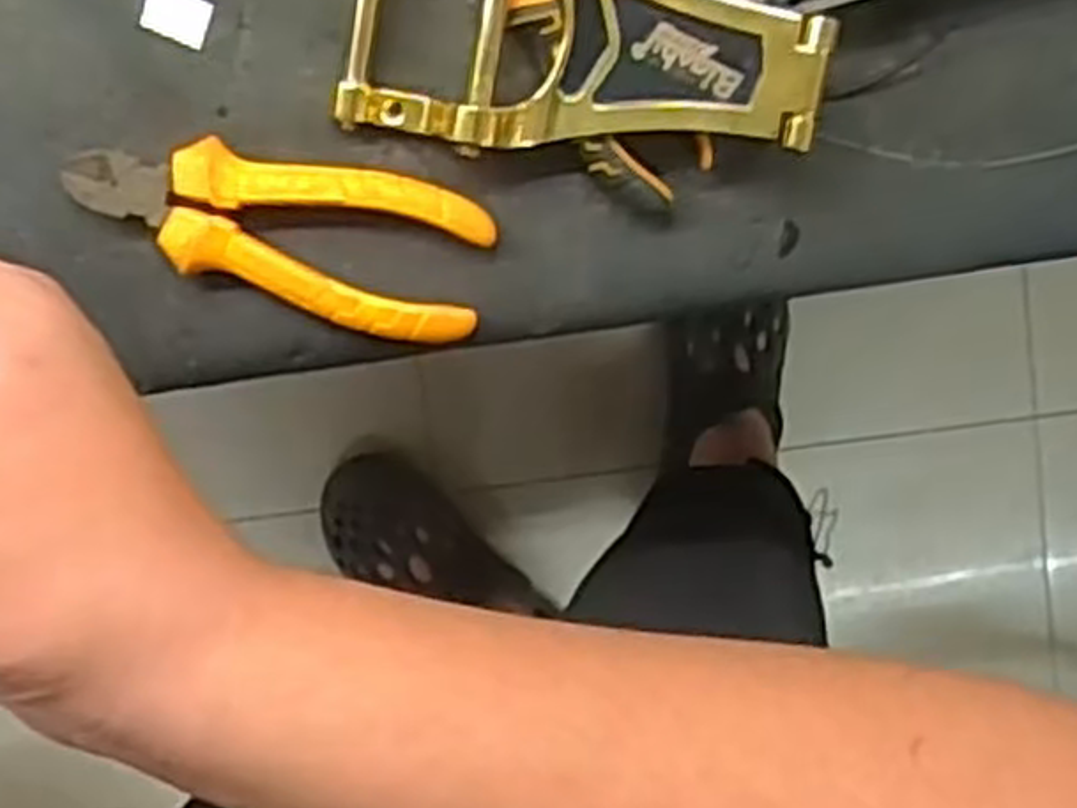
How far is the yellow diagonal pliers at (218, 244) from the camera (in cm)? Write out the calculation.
Edges: (78, 154), (487, 247)
Actual size across the line of sight ≈ 15.7 cm
Size in the image = √((487 − 78)² + (247 − 154)²) = 419 px
Focal length ≈ 1300 px
Depth = focal length × actual size ÷ size in the image = 1300 × 15.7 ÷ 419 = 48.7 cm
